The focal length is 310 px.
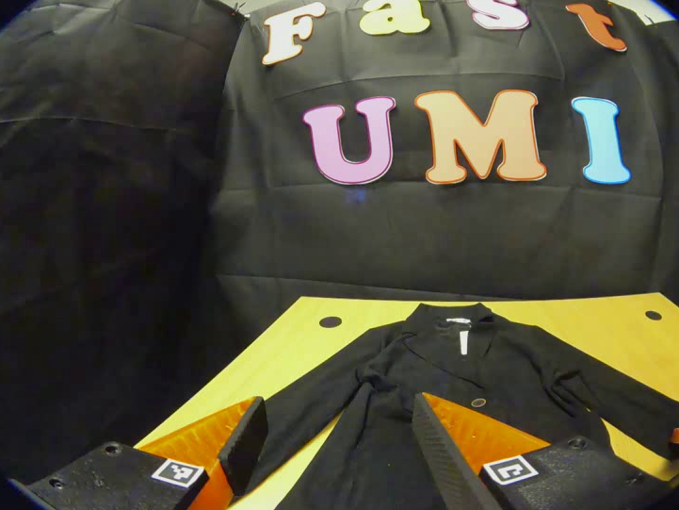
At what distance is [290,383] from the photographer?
17.37 inches

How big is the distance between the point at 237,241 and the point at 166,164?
15.80 inches

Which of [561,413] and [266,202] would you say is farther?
[266,202]

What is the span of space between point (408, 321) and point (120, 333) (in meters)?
0.654

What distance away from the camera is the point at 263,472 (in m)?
0.255

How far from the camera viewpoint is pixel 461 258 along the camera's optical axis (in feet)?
2.564

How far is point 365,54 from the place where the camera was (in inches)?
28.82

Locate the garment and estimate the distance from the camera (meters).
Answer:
(374,457), 0.272 meters

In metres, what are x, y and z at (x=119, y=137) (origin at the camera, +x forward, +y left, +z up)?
(0.520, 0.530, 0.324)

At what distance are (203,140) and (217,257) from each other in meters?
0.474

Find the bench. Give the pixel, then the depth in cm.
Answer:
(587, 331), 42.9 cm

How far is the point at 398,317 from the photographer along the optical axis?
2.094 ft

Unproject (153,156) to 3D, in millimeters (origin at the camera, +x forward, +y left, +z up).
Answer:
(655, 505, 306)

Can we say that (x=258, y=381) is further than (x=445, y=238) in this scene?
No

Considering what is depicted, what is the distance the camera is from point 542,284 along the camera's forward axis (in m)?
0.690

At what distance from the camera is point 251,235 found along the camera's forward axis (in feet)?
3.284

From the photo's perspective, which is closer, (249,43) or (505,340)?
(505,340)

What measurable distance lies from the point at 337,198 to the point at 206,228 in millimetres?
471

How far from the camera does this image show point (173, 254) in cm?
78.6
